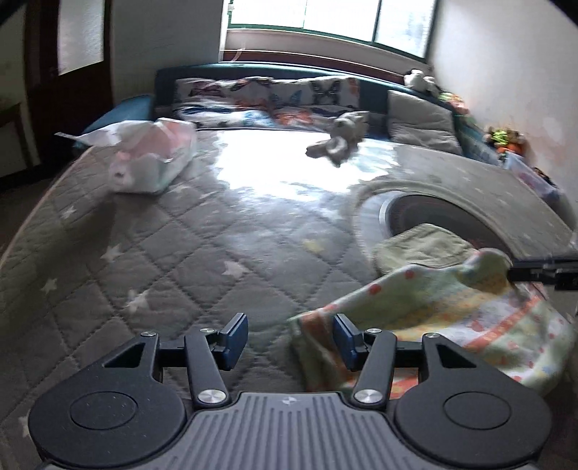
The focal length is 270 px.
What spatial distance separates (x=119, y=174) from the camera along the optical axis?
0.288 metres

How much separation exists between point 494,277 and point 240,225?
30.5 centimetres

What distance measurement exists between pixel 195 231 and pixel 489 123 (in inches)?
92.42

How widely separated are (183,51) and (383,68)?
6.223 ft

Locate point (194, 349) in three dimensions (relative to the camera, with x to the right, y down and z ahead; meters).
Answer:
(-0.034, 0.034, 0.086)

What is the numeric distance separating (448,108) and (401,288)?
2.218m

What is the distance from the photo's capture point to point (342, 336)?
119 mm

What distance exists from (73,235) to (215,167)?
0.245m

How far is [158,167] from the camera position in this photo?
304 millimetres

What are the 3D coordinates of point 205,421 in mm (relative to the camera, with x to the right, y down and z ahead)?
(-19, 37, 48)

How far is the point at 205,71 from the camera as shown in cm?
132.5

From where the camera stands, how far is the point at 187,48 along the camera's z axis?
1.263 meters

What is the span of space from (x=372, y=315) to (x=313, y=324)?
4.9 centimetres

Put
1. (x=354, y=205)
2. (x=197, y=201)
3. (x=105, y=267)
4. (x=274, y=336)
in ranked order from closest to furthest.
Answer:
(x=274, y=336) < (x=105, y=267) < (x=197, y=201) < (x=354, y=205)

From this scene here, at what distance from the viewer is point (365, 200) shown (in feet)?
1.263

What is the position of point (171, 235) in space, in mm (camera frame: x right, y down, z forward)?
(-131, -21, 274)

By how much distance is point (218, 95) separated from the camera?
1.330 metres

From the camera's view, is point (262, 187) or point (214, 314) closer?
point (214, 314)

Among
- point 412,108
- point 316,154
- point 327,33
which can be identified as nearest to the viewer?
point 316,154

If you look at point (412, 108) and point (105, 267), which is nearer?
point (105, 267)

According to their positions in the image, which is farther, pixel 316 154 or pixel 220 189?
pixel 316 154

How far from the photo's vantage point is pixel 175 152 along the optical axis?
34.1 centimetres

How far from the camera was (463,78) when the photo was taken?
1640 millimetres
